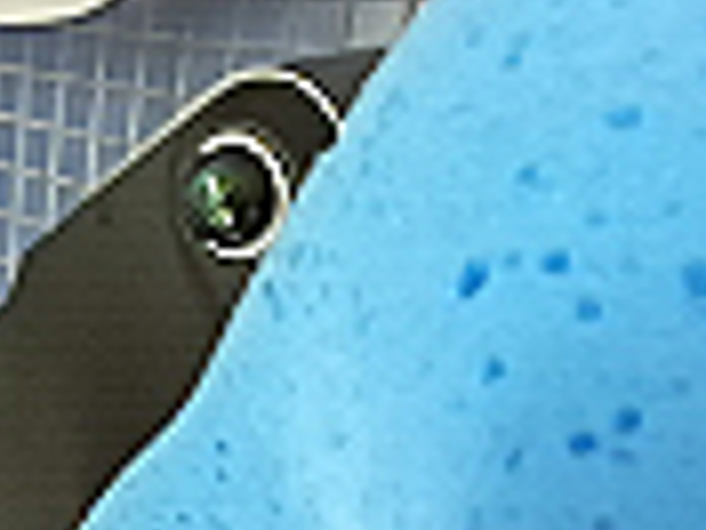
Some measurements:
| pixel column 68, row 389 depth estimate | 357 millimetres |
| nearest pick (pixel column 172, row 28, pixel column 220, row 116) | Pixel column 220, row 116 |
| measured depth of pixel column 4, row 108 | 718 millimetres |
